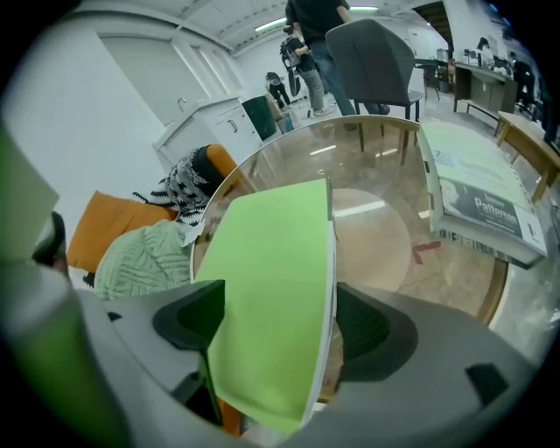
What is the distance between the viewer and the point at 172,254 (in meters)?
0.25

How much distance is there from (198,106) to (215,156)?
20.76 inches

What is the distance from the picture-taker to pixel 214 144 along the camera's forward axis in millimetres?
426

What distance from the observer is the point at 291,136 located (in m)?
0.41

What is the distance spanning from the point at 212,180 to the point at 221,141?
508mm

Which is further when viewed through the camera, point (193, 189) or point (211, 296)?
point (193, 189)

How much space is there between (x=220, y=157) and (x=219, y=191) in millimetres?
162

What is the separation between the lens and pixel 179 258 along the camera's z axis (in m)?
0.25

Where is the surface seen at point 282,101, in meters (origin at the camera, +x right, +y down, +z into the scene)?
(0.074, -3.557, 3.202)

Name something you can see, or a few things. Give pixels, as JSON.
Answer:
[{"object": "book", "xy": [270, 290]}]

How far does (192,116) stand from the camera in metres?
0.60

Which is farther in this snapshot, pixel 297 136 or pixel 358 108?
pixel 358 108

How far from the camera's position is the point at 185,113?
1.875ft

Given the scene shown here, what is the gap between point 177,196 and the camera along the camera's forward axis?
1.672ft

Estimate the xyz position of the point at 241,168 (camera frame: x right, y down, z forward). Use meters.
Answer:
(-0.125, -0.164, 0.404)

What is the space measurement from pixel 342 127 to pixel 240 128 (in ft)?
3.60

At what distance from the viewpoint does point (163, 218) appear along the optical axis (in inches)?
20.39

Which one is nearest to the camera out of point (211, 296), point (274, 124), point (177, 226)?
point (211, 296)
